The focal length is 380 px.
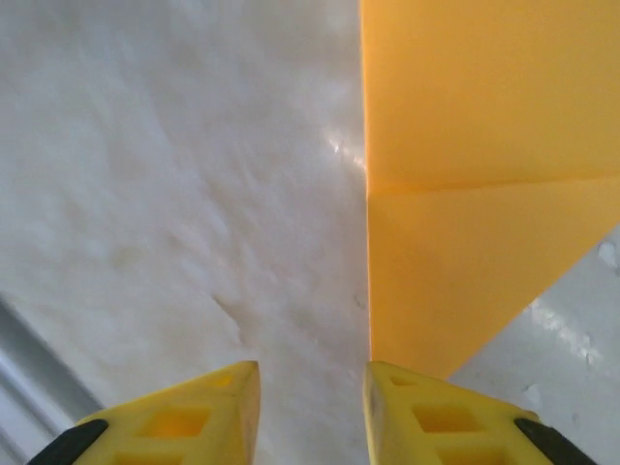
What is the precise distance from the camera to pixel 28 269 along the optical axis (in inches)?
7.41

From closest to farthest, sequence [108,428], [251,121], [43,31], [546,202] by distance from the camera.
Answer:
[108,428], [546,202], [251,121], [43,31]

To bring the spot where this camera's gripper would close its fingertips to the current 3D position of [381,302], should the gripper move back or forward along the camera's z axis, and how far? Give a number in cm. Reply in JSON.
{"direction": "forward", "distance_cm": 5.1}

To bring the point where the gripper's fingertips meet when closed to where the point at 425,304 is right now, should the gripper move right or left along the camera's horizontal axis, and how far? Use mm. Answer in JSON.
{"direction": "right", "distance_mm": 42}

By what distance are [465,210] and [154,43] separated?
14.4 cm

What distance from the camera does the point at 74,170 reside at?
17.6cm

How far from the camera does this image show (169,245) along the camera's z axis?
16.7 centimetres

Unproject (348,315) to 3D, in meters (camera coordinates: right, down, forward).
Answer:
(0.015, 0.031, 0.150)

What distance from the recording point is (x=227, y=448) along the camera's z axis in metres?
0.061

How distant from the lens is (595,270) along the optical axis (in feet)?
0.417

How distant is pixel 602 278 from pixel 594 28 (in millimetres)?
81

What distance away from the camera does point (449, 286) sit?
13.7 centimetres

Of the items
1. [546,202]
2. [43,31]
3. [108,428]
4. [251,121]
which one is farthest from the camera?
[43,31]

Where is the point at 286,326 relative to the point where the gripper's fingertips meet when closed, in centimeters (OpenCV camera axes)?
(-1.0, 0.2, 6.3)

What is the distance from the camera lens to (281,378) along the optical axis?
6.26 inches

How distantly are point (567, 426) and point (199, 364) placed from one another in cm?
14.5

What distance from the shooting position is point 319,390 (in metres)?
0.155

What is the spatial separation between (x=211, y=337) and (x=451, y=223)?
11.0cm

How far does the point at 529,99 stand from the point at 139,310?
0.583 feet

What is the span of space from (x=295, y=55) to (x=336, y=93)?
2.2 centimetres

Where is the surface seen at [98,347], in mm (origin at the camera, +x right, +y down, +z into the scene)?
(-102, 53, 182)

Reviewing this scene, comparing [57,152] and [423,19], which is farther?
[57,152]

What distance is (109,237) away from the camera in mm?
175

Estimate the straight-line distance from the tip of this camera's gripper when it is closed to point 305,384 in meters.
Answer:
0.068

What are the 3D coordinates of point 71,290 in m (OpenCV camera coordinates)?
(-0.116, 0.026, 0.183)

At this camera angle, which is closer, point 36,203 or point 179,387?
point 179,387
